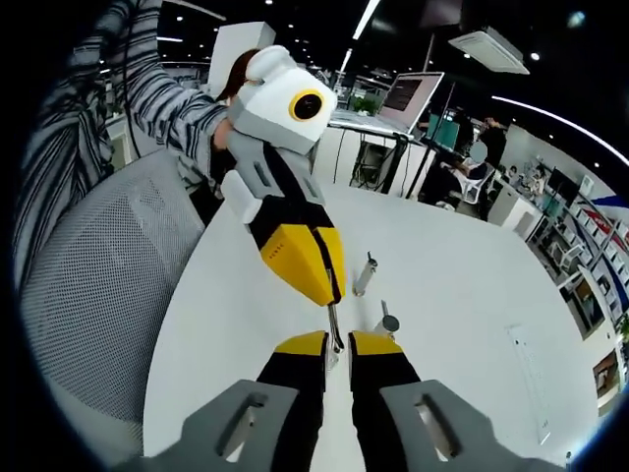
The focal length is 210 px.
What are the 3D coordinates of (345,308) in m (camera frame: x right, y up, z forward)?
(0.025, -0.089, 0.266)

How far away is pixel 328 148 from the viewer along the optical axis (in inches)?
77.43

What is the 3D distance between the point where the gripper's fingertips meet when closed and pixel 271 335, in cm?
12.1

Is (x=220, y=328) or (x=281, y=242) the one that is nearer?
(x=281, y=242)

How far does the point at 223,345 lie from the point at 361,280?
190 millimetres

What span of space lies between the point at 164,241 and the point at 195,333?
5.70 inches

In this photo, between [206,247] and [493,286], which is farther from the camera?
[493,286]

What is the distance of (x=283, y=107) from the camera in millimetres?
123

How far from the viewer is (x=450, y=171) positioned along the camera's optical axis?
79.32 inches

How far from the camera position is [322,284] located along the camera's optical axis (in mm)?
110

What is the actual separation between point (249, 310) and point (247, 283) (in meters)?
0.041

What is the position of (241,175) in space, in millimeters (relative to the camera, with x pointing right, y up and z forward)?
(-50, 38, 110)

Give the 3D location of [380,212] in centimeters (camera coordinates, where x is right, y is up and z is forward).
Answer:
(12.9, 6.7, 48.4)

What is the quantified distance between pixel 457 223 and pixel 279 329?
0.593 metres

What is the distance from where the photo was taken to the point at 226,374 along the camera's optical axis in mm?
166

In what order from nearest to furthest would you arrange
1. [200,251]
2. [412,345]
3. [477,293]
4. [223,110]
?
[223,110]
[412,345]
[200,251]
[477,293]

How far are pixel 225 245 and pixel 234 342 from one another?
0.531 ft

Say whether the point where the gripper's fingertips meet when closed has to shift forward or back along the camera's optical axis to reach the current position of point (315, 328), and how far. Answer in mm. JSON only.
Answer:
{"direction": "forward", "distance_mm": 109}

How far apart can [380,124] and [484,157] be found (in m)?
2.307

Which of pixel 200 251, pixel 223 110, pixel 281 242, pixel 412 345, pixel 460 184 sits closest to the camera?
pixel 281 242

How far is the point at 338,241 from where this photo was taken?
137 millimetres

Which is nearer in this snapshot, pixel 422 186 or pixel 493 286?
pixel 493 286

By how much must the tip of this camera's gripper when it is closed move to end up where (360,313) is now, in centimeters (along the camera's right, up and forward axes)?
(4.0, -3.5, 13.8)

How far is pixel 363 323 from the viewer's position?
0.828ft

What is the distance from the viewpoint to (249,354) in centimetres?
19.1

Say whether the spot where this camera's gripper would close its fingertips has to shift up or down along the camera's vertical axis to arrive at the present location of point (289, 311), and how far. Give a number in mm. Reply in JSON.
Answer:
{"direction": "down", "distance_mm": 25}

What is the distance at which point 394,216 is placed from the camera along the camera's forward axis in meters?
0.486
